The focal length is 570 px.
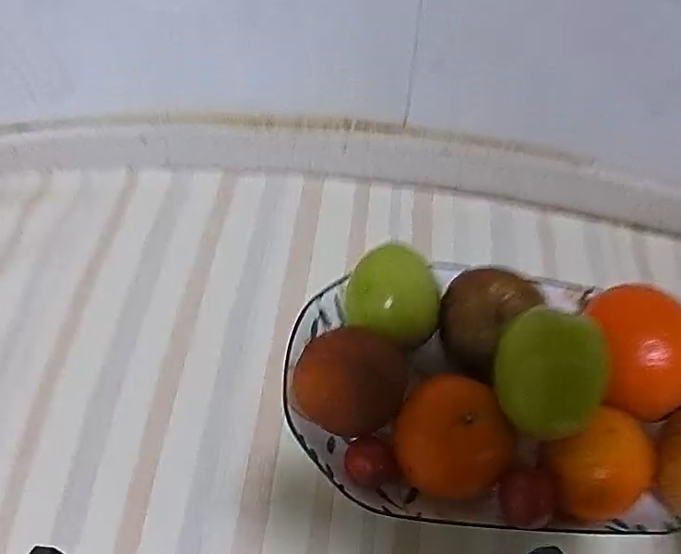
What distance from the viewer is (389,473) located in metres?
0.26

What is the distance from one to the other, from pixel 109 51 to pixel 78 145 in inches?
3.50

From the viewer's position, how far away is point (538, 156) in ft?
1.29

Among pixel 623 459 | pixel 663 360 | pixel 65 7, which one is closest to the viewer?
pixel 623 459

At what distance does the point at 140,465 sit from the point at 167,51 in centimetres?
27.0

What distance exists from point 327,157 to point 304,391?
0.664ft

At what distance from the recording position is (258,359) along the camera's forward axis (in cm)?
32.7

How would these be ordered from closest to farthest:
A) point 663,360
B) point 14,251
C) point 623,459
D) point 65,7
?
point 623,459
point 663,360
point 65,7
point 14,251

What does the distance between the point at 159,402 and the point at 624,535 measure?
0.28 metres

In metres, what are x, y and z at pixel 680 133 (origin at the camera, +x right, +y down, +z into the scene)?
(0.250, -0.117, 0.357)

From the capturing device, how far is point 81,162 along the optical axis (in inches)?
16.51

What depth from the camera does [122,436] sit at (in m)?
0.29

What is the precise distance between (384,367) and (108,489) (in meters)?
0.16

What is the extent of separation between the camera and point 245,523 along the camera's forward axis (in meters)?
0.27

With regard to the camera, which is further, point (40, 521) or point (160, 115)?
point (160, 115)

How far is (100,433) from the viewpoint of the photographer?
11.48 inches

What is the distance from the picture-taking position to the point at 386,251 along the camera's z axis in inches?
11.93

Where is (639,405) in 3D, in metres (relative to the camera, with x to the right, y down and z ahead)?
(0.160, 0.061, 0.266)

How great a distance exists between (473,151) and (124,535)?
1.096 ft

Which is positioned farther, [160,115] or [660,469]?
[160,115]

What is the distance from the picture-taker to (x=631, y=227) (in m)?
0.42

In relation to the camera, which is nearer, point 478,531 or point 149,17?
point 478,531

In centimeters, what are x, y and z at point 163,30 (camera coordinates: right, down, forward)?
(-11.1, -16.9, 34.0)
